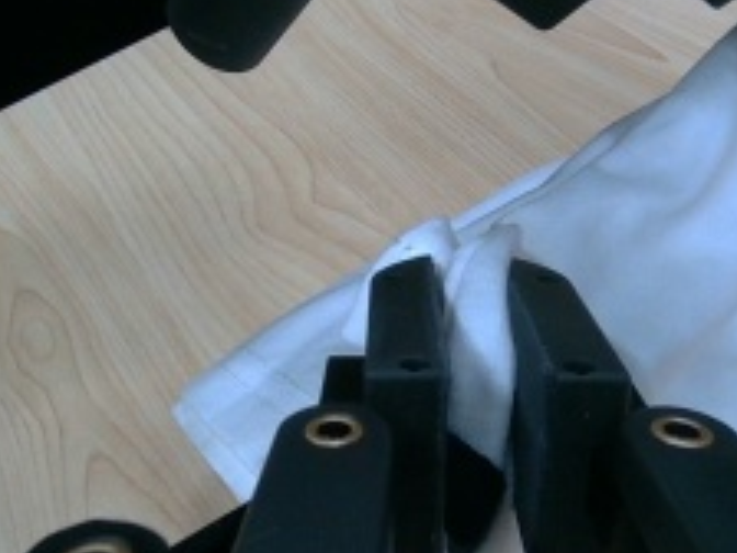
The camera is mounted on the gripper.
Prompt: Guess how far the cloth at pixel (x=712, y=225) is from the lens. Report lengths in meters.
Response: 0.124 m

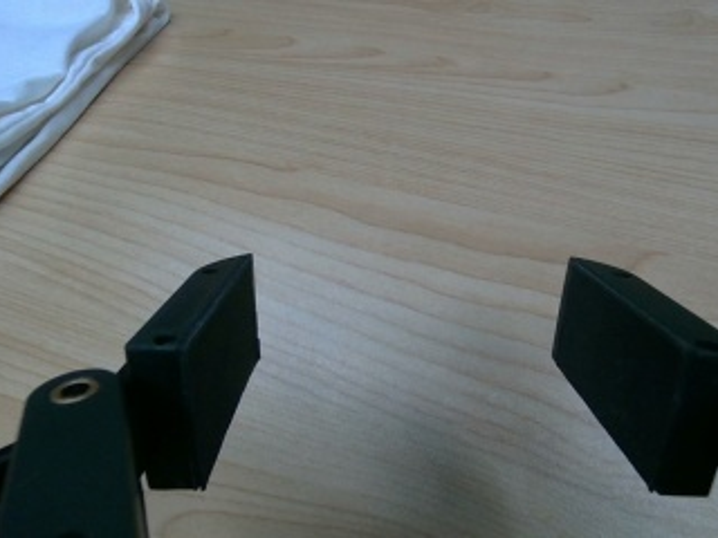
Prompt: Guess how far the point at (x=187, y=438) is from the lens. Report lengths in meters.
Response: 0.070 m

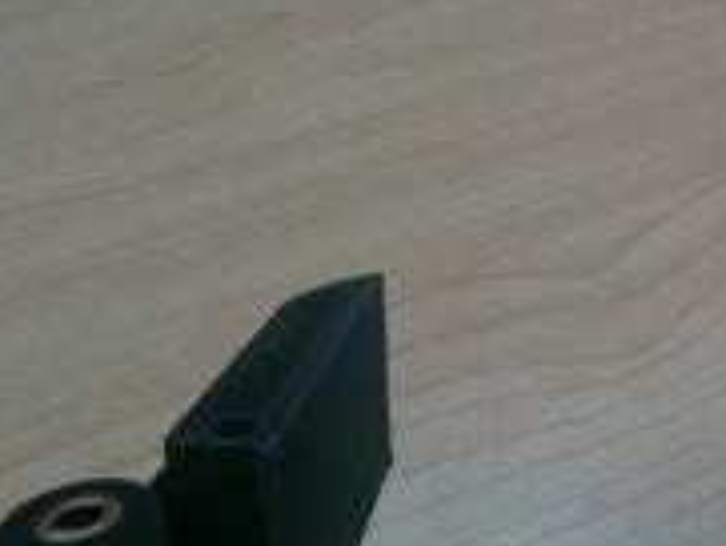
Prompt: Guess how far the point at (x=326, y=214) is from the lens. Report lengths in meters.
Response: 0.224 m

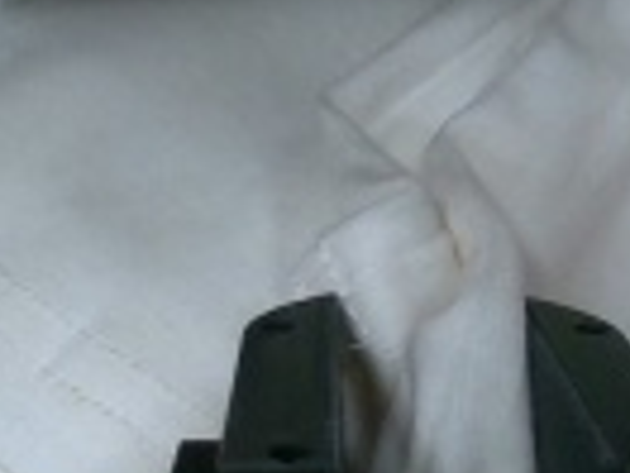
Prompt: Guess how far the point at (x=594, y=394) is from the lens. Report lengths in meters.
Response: 0.083 m

